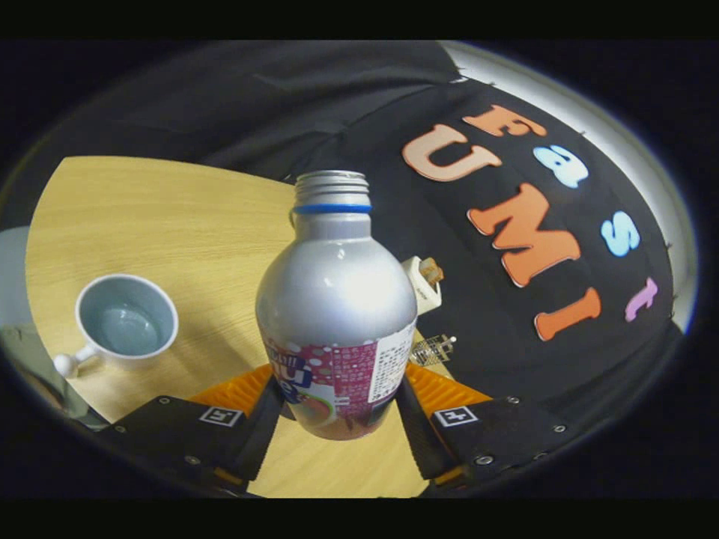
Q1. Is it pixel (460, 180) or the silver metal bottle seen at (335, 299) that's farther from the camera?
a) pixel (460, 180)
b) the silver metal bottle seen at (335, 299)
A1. a

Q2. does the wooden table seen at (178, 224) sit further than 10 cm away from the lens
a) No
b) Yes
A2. b

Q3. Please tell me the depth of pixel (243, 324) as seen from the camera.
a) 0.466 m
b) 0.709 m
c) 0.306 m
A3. c

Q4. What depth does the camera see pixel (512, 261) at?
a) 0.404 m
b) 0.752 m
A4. b

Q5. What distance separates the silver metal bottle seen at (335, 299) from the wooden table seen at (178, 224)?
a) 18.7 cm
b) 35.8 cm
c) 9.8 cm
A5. b

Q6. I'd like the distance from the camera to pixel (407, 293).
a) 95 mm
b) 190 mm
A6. a

